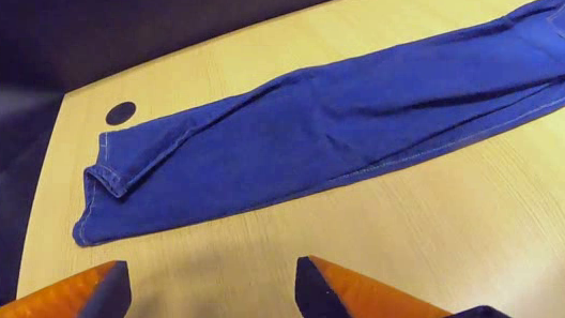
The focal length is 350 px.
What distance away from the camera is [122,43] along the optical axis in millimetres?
457

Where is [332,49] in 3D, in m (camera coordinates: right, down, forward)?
(0.077, -0.174, 0.469)

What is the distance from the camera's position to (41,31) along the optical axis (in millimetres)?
361

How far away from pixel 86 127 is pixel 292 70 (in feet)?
1.065

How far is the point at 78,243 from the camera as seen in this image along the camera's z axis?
1.067 ft

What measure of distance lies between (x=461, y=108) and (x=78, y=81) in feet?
1.901

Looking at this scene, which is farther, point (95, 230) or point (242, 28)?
point (242, 28)

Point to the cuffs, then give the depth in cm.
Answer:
(105, 186), 36.4 cm

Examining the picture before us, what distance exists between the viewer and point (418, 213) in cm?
30.1

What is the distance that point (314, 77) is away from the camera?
426 millimetres

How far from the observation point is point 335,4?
0.541 metres

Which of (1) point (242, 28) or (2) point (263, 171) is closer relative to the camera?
(2) point (263, 171)

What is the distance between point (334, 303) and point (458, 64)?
0.398 metres

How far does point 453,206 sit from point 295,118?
0.209 metres

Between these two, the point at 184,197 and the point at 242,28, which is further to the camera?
the point at 242,28

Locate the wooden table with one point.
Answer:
(486, 256)

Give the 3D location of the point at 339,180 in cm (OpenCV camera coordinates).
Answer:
(5.8, 2.5, 33.9)

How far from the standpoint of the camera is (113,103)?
0.479m

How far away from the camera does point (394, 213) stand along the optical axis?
1.006 feet
